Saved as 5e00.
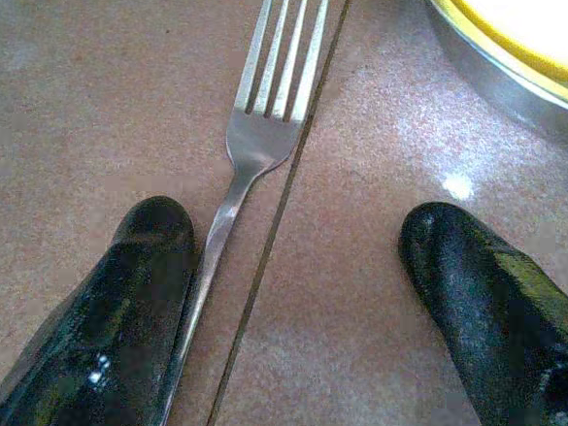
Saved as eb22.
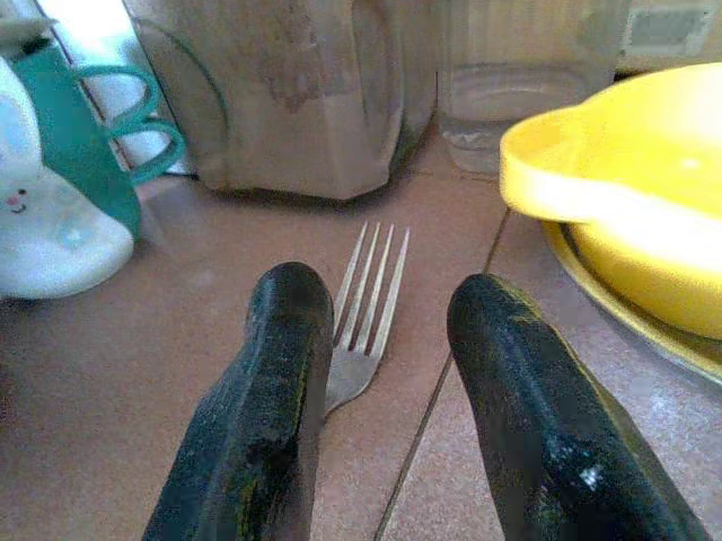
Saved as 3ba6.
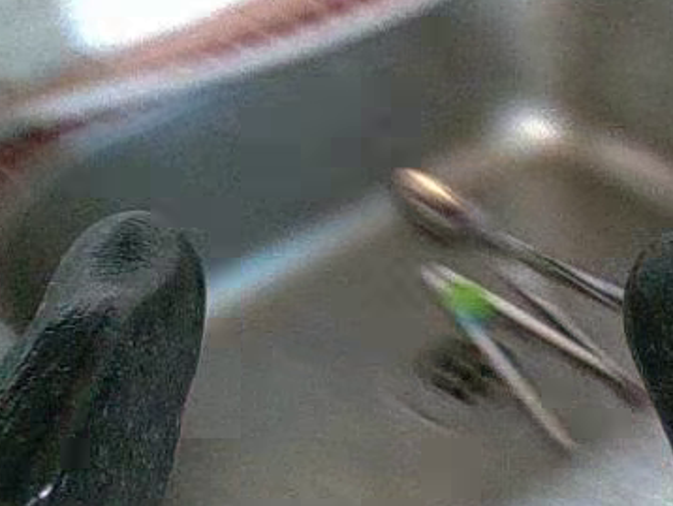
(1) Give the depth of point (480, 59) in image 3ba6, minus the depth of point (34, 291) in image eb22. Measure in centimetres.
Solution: 30.5 cm
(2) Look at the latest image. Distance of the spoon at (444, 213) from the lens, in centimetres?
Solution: 51.7 cm
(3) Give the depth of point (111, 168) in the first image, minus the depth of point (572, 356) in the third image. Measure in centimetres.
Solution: -30.4 cm
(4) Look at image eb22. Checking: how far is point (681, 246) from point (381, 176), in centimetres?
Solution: 13.4 cm
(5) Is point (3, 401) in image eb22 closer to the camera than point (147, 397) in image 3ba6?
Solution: no
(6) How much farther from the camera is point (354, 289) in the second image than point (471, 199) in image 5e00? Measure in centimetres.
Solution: 7.7 cm
